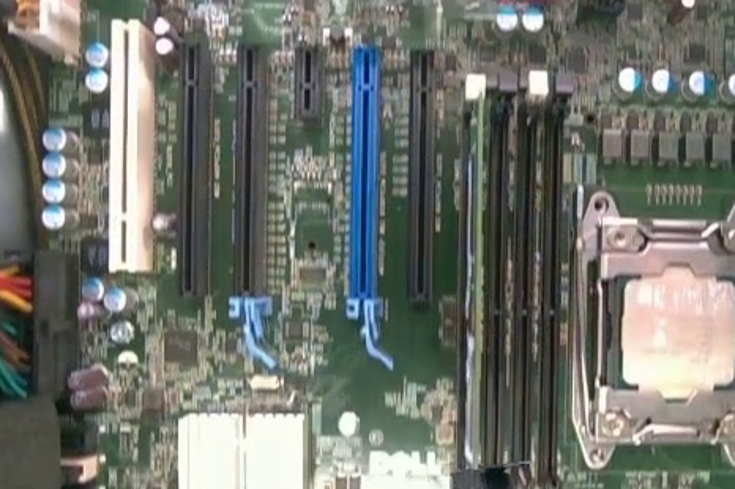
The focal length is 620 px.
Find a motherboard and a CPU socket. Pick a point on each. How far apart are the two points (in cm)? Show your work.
Motherboard: pixel (516, 193), depth ≈ 23.0 cm
CPU socket: pixel (671, 306), depth ≈ 22.9 cm
Gap across the image ≈ 7.1 cm
Depth gap = 23.0 - 22.9 = 0.1 cm
Distance = sqrt(gap across the image^2 + depth gap^2) = sqrt(7.1^2 + 0.1^2) = 7.1 cm
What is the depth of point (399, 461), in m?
0.231
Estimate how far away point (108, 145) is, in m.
0.223
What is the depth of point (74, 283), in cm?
21.9
